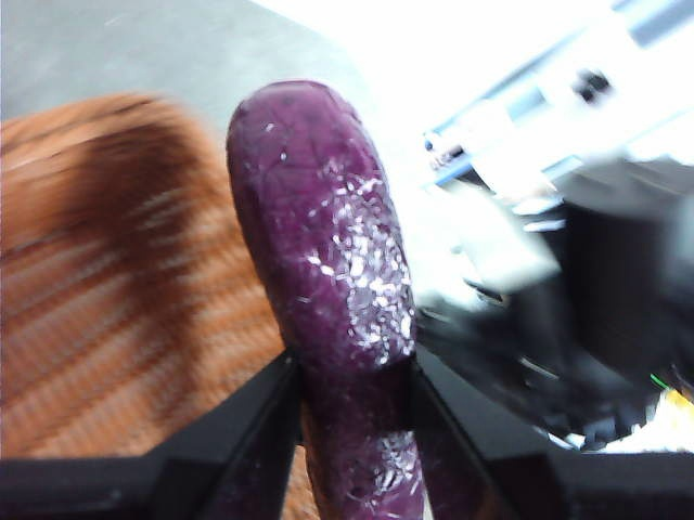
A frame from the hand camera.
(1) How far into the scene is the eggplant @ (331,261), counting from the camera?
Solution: Approximately 110 mm.
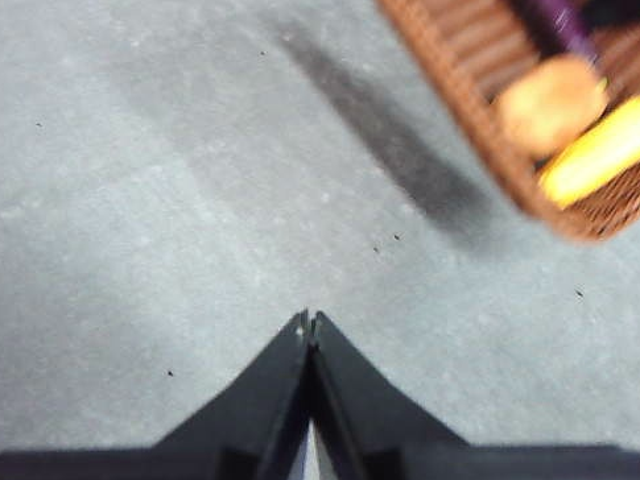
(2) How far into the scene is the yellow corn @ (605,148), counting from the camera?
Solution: Approximately 424 mm.
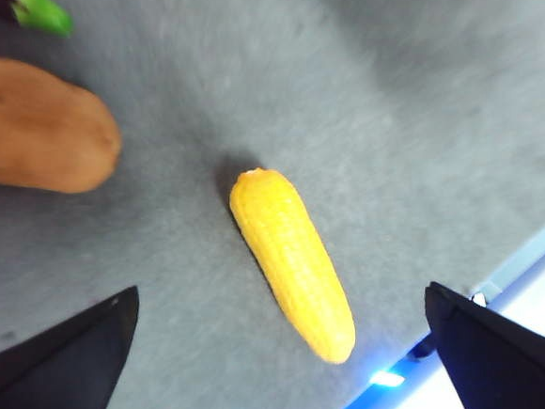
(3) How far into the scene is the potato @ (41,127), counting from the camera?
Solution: Approximately 201 mm.
